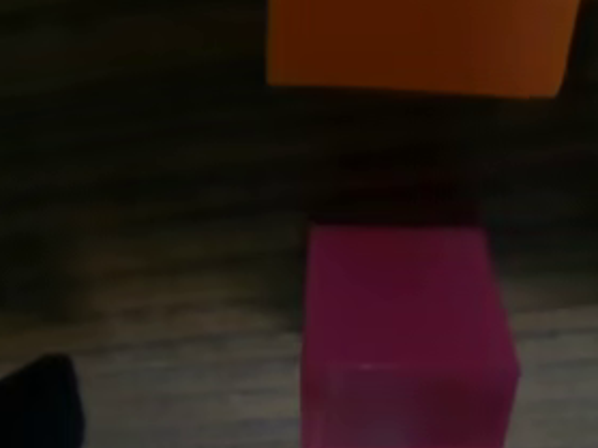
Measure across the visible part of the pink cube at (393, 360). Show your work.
Actual size ≈ 2.5 cm
Endpoints: (301, 360), (515, 360)
Size in pixels = 515 - 301 = 214 px
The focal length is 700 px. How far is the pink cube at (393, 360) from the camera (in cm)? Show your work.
Depth = focal length * actual size / size in pixels = 700 * 2.5 / 214 = 8.2 cm
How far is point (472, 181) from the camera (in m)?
0.098
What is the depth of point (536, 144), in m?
0.095
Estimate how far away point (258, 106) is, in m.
0.090
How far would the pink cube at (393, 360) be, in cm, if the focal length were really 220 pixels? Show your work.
Depth = focal length * actual size / size in pixels = 220 * 2.5 / 214 = 2.6 cm
